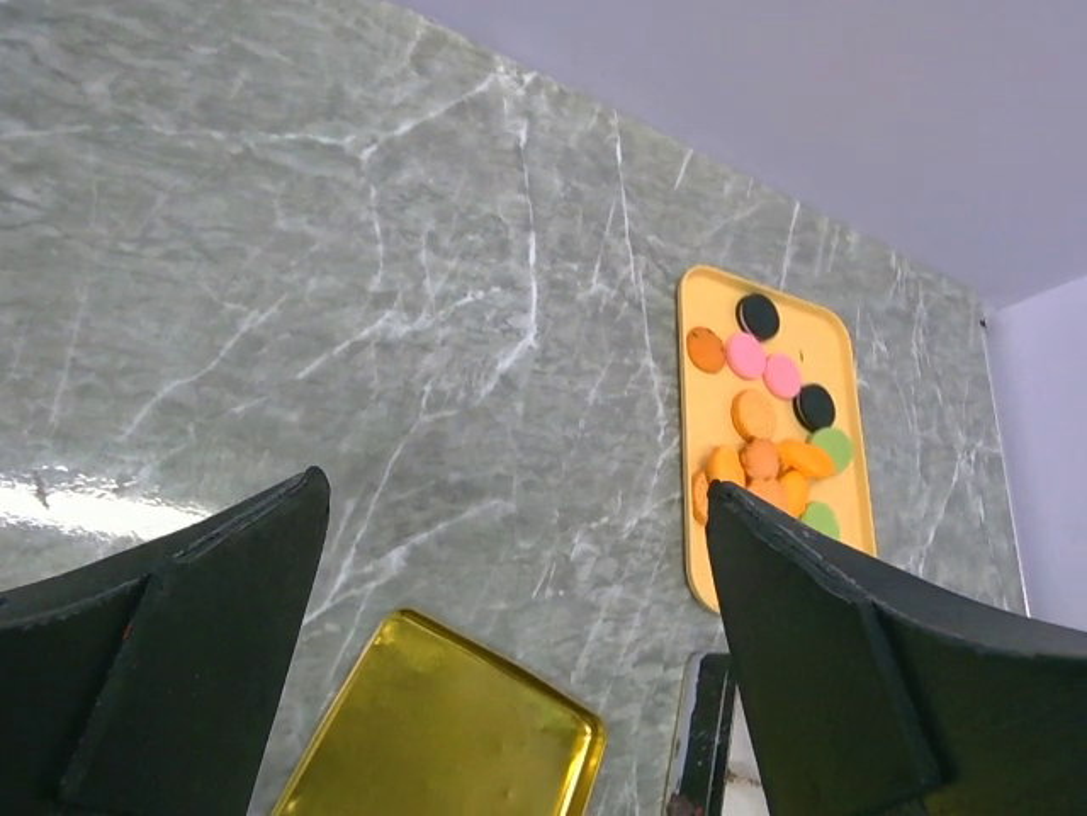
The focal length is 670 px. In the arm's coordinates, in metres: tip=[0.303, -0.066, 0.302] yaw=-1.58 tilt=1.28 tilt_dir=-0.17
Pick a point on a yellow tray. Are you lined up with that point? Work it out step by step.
Yellow tray: at (435, 730)
Going straight down, the gripper lands at: (295, 592)
Gap right in the image: about 0.092 m
Gap up in the image: about -0.076 m
Image right, in the arm's axes = (cos(yaw), sin(yaw)) = (cos(-1.58), sin(-1.58)) = (-0.009, -1.000)
Image up, in the arm's axes = (-sin(yaw), cos(yaw)) = (1.000, -0.009)
Move = gap right * image right + gap up * image up = 0.092 * (-0.009, -1.000) + (-0.076) * (1.000, -0.009) = (-0.077, -0.091) m
Goal = tip + move = (0.303, -0.066) + (-0.077, -0.091) = (0.226, -0.157) m
Length of the move = sqrt((-0.077)^2 + (-0.091)^2) = 0.119 m
Lined up (within 0.02 m)? 0.119 >= 0.02, so no
